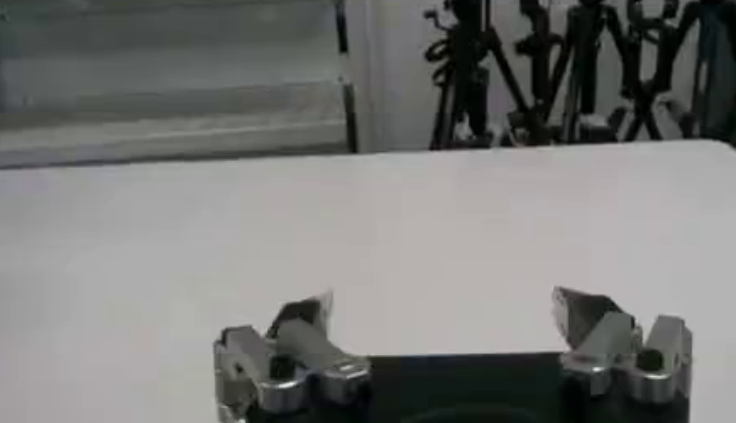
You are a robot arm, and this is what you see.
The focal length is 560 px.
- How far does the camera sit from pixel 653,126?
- Approx. 121.5cm
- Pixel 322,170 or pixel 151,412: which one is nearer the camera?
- Pixel 151,412
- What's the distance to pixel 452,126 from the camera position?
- Approx. 112.5cm
